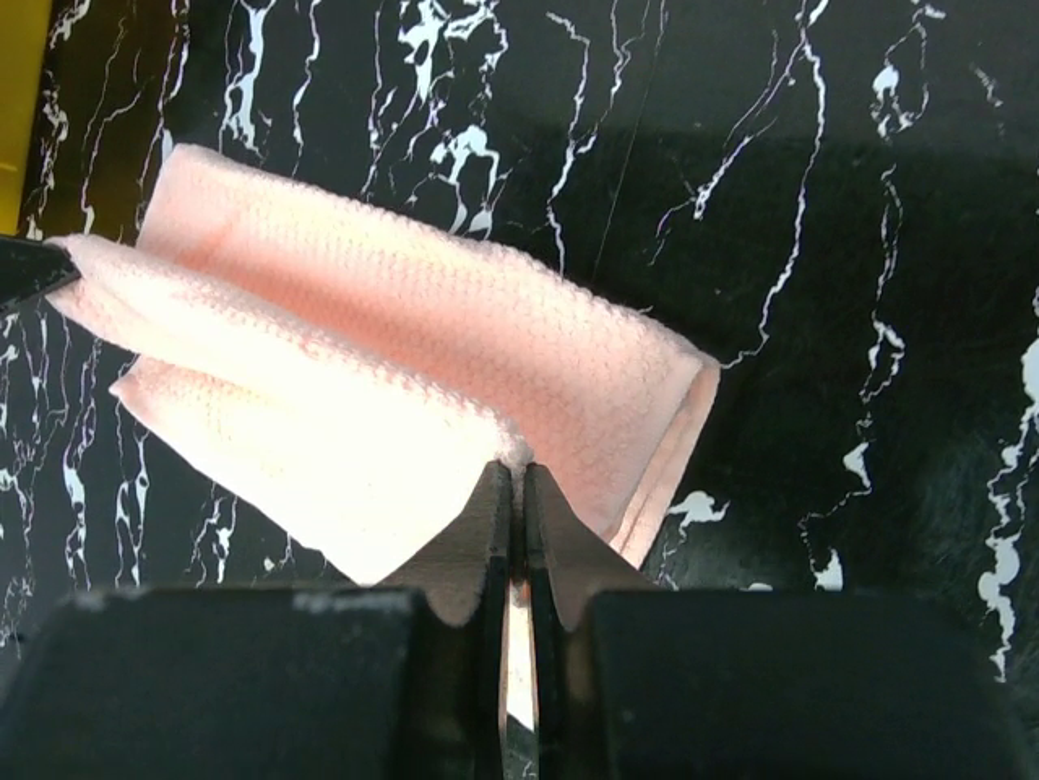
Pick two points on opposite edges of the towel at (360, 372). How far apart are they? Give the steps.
True span ~ 12.9 cm
Opposite edges: (292, 534), (424, 225)
Span in the image = sqrt((424 - 292)**2 + (534 - 225)**2) = 336 px
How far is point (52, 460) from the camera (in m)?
0.363
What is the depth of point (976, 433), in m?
0.163
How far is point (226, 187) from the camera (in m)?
0.258
